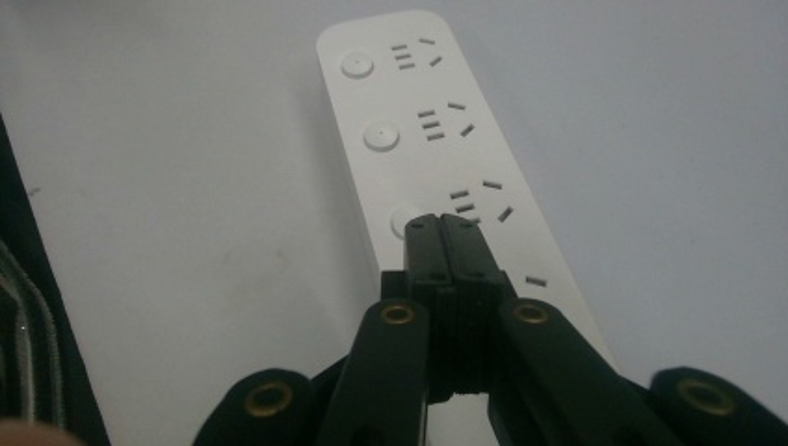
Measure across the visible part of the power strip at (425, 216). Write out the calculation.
True size: about 6.9 cm
Edges: (368, 245), (519, 170)
Size in pixels = sqrt((519 - 368)^2 + (245 - 170)^2) = 169 px
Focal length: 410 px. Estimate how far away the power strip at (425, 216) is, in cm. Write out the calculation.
Depth = focal length * true size / size in pixels = 410 * 6.9 / 169 = 16.7 cm
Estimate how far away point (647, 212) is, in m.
0.20
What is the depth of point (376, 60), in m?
0.19
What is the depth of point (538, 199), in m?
0.20
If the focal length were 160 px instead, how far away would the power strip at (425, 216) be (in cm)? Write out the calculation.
Depth = focal length * true size / size in pixels = 160 * 6.9 / 169 = 6.5 cm
